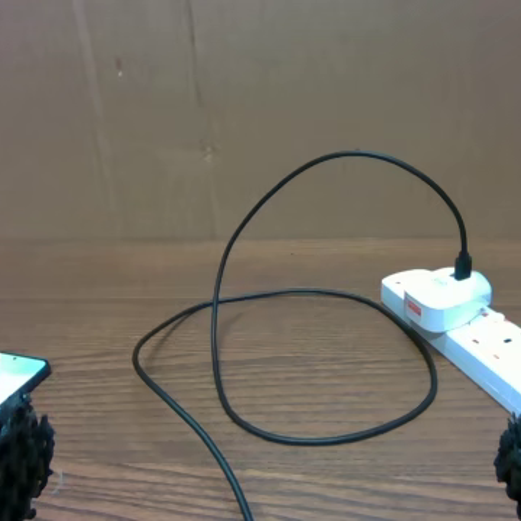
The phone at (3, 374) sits 15.3 inches from the gripper's fingertips.
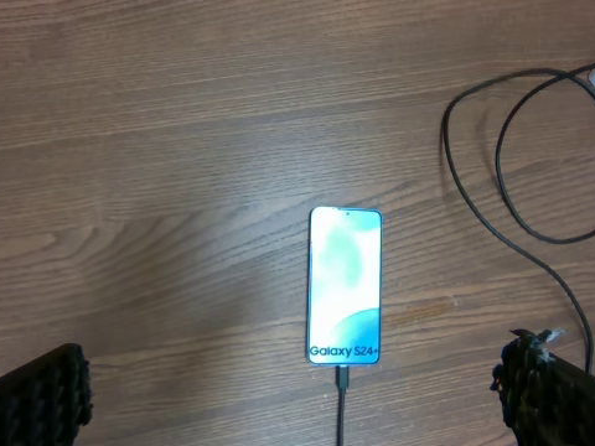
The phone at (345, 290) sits 12.8 inches from the gripper's fingertips.
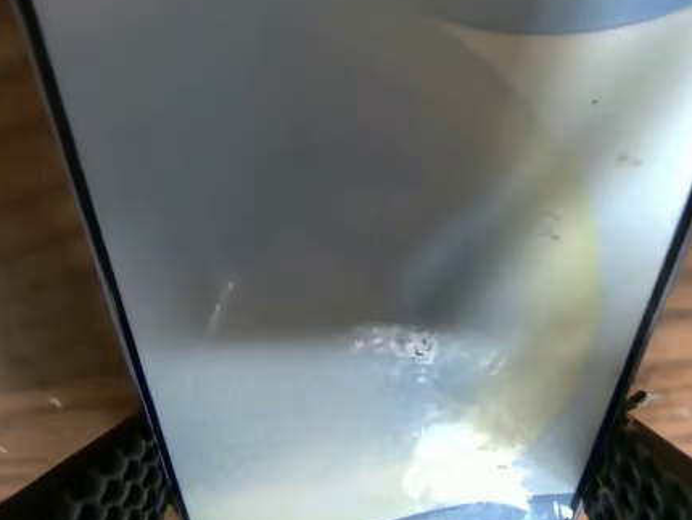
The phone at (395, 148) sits 2.2 inches from the gripper's fingertips.
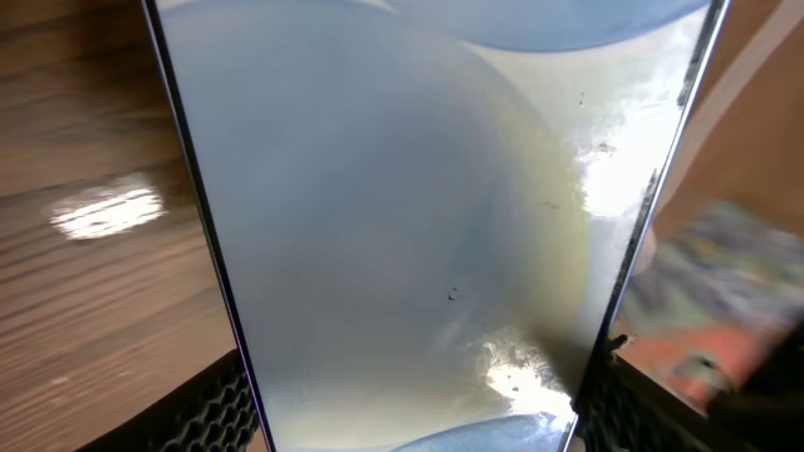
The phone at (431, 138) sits 2.2 inches from the gripper's fingertips.
